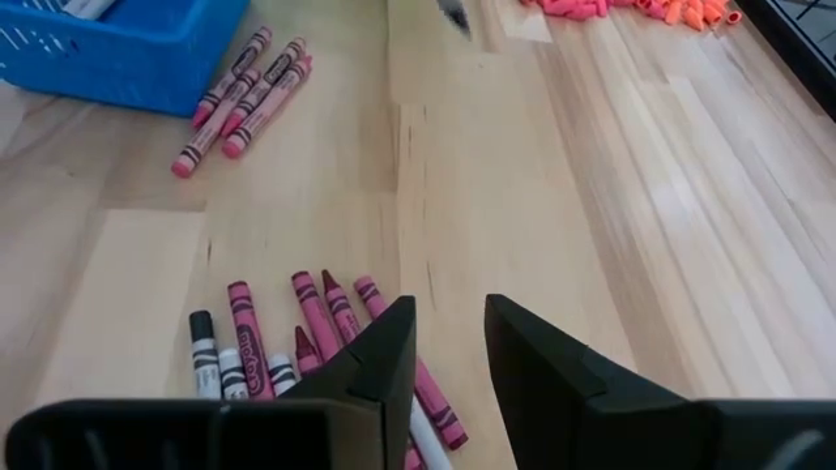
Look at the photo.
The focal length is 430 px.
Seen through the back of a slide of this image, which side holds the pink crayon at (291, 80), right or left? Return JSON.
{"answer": "right"}

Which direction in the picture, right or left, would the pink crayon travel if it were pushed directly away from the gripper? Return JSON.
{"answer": "left"}

